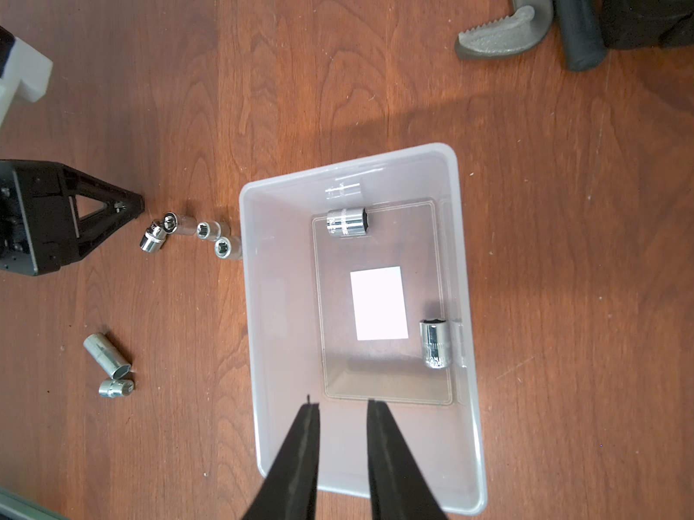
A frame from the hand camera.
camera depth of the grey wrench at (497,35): 17.0 cm
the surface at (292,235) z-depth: 19.2 cm
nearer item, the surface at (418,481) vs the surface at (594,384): the surface at (418,481)
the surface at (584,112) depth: 16.8 cm
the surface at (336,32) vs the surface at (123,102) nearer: the surface at (336,32)
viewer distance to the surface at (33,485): 33.0 cm
